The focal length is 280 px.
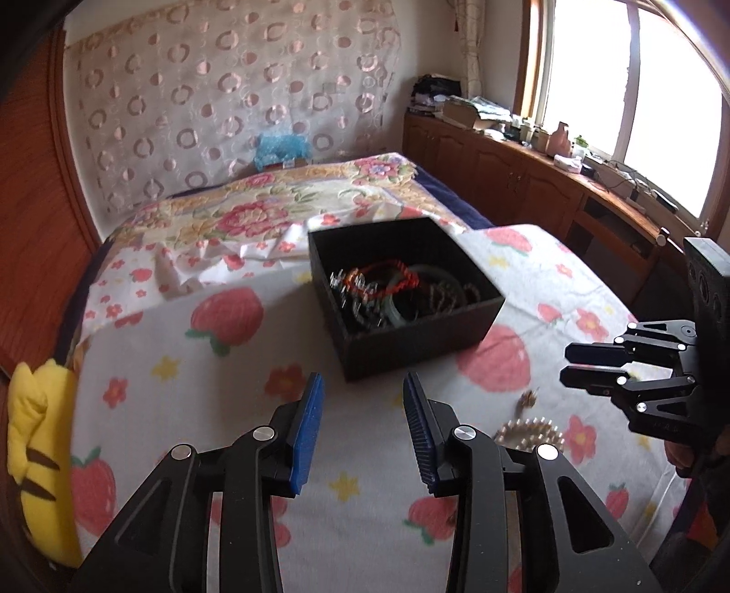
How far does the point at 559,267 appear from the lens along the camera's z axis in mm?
329

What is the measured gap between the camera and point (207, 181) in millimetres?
1582

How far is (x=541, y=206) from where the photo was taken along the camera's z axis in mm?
1134

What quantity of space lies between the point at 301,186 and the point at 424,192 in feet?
1.72

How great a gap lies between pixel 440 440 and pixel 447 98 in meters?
2.00

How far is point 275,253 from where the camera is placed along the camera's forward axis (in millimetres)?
748

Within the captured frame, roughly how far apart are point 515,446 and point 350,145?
6.985 feet

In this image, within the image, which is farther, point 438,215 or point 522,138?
point 522,138

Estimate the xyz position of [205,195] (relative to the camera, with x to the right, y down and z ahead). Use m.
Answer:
(-0.716, -0.520, 1.044)

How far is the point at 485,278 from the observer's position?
213mm

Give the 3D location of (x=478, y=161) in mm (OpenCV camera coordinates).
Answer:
(680, -884, 1405)

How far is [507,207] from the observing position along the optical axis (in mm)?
1344

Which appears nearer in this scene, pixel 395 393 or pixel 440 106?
pixel 395 393

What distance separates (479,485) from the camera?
0.177 ft

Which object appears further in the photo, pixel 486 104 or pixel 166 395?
pixel 486 104

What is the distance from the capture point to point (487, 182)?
141.1 centimetres

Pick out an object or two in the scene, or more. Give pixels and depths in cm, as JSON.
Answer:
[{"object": "bed cover", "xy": [365, 525], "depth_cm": 13.6}]

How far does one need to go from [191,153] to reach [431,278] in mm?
1945
